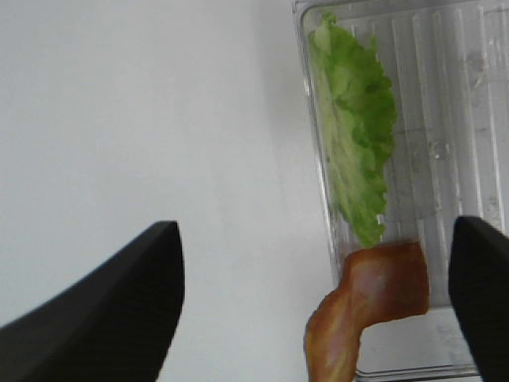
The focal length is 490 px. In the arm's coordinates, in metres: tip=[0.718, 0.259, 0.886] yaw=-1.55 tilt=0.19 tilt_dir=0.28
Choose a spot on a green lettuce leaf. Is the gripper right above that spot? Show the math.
Green lettuce leaf: pixel (357, 114)
Going straight down, the gripper lands at: (322, 153)
Error right in the image ≈ 0.014 m
Error up in the image ≈ 0.023 m
Image right, in the arm's axes = (cos(yaw), sin(yaw)) = (cos(-1.55), sin(-1.55)) = (0.021, -1.000)
Image up, in the arm's axes = (-sin(yaw), cos(yaw)) = (1.000, 0.021)
Move = error right · image right + error up · image up = 0.014 · (0.021, -1.000) + 0.023 · (1.000, 0.021) = (0.023, -0.014) m
Target = tip + move = (0.718, 0.259) + (0.023, -0.014) = (0.741, 0.245) m
Distance to move = √(0.023² + (-0.014)²) = 0.027 m
Lined up (within 0.02 m)? 0.027 ≥ 0.02, so no
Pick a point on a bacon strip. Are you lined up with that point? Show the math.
Bacon strip: pixel (383, 285)
Going straight down, the gripper lands at: (322, 153)
Error right in the image ≈ 0.036 m
Error up in the image ≈ -0.084 m
Image right, in the arm's axes = (cos(yaw), sin(yaw)) = (cos(-1.55), sin(-1.55)) = (0.021, -1.000)
Image up, in the arm's axes = (-sin(yaw), cos(yaw)) = (1.000, 0.021)
Move = error right · image right + error up · image up = 0.036 · (0.021, -1.000) + (-0.084) · (1.000, 0.021) = (-0.083, -0.038) m
Target = tip + move = (0.718, 0.259) + (-0.083, -0.038) = (0.635, 0.221) m
Distance to move = √((-0.083)² + (-0.038)²) = 0.091 m
Lined up (within 0.02 m)? 0.091 ≥ 0.02, so no
